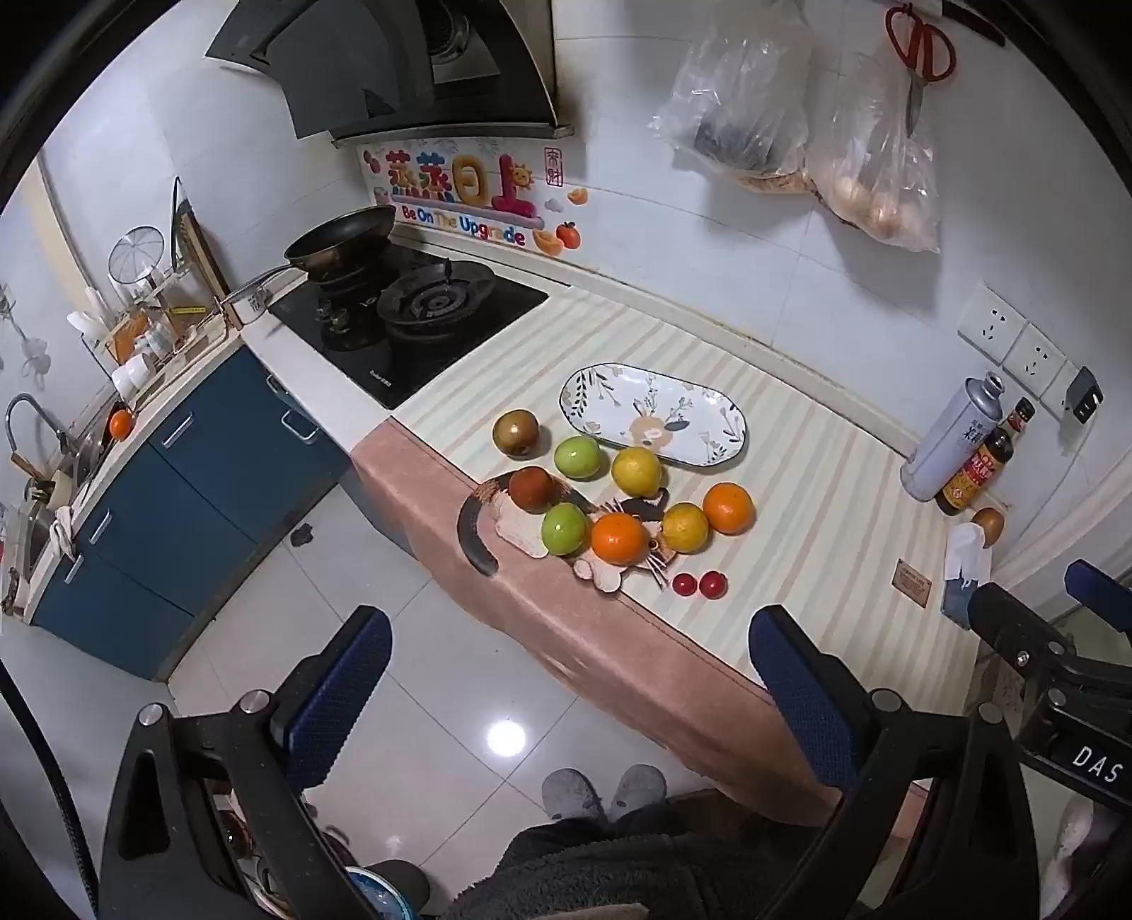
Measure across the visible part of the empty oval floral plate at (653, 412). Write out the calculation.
Actual span: about 28.7 cm
Edge pixels: (560, 389), (747, 440)
Span in pixels = sqrt((747 - 560)^2 + (440 - 389)^2) = 194 px
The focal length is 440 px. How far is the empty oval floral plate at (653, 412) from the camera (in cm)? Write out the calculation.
Distance = focal length * actual span / span in pixels = 440 * 28.7 / 194 = 65.1 cm
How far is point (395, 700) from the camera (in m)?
1.11
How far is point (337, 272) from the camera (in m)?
0.88
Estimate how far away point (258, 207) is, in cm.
80.1
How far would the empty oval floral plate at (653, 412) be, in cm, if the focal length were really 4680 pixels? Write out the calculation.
Distance = focal length * actual span / span in pixels = 4680 * 28.7 / 194 = 692.4 cm
